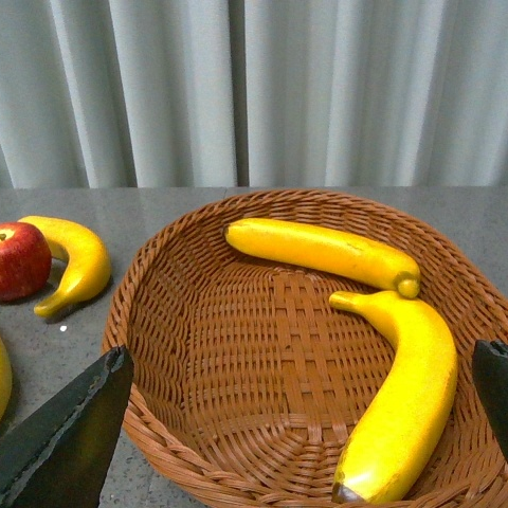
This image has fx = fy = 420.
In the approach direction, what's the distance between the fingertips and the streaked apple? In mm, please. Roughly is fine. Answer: 232
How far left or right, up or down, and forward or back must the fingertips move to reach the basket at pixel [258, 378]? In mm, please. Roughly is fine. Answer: left: 6, down: 146 and forward: 134
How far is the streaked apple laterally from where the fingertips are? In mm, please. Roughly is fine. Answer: left: 221
